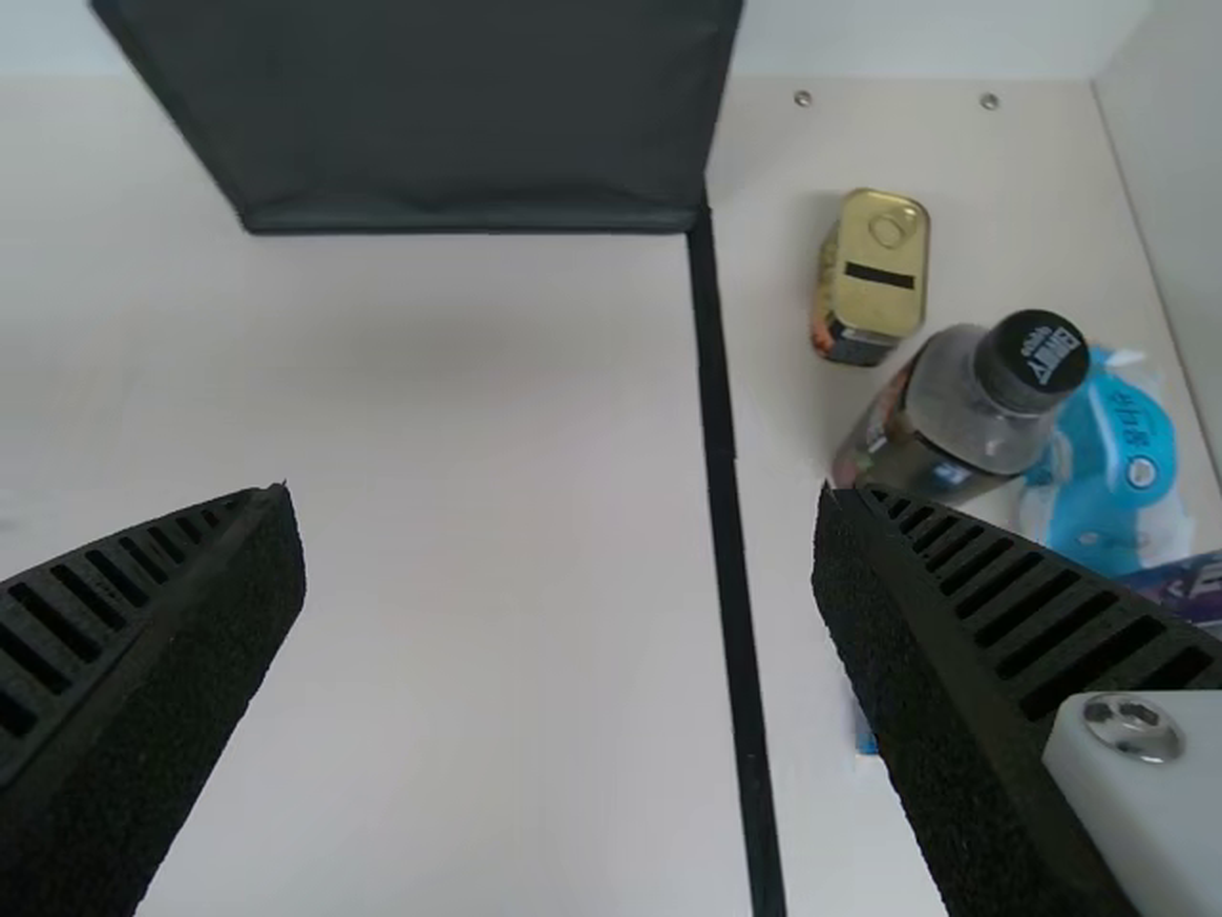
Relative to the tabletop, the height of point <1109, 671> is 0.35 metres.
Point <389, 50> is 0.14 metres above the tabletop.
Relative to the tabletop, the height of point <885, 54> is 0.02 metres.
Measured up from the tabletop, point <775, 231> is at 0.00 metres.
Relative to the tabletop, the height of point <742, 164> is 0.00 metres.
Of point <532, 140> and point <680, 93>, point <532, 140> is lower.
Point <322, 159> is 0.06 metres above the tabletop.
